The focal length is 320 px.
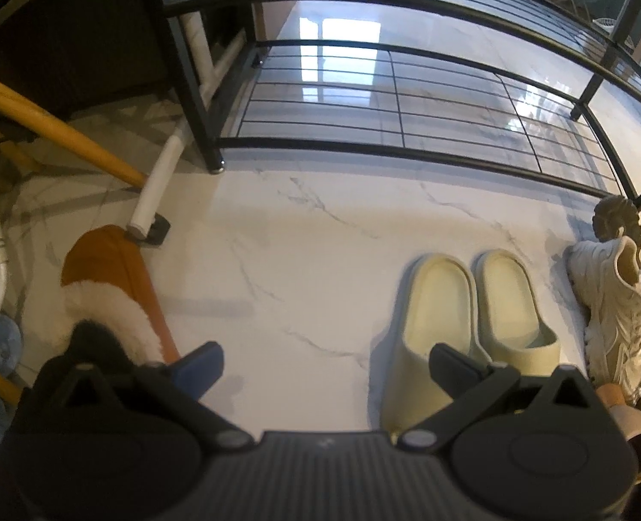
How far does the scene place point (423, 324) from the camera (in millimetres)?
338

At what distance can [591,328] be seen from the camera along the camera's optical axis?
12.68 inches

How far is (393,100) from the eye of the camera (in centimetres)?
51.3

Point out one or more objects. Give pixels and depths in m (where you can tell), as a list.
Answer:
- black caster [157,229]: 0.372 m
- black wire shoe rack [390,102]
- cream sneaker [613,312]
- white marble floor [288,244]: 0.392 m

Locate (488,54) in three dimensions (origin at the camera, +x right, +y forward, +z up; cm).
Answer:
(45.8, 64.8, 57.4)

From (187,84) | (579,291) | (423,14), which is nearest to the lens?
(187,84)

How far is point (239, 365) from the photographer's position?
0.330 m

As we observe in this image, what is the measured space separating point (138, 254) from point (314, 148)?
0.856 feet

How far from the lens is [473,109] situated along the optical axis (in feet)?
1.689

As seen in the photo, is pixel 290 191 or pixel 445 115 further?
pixel 445 115

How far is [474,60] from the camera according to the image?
0.622 m

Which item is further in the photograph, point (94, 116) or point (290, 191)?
point (94, 116)

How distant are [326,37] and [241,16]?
0.252 meters

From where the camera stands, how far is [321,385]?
32.2cm

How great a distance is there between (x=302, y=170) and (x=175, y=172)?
20.1 cm

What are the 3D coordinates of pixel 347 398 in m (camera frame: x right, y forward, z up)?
(0.029, 0.315, -0.146)

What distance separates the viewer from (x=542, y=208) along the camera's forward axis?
0.422 meters

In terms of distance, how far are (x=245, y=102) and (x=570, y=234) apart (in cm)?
60.6
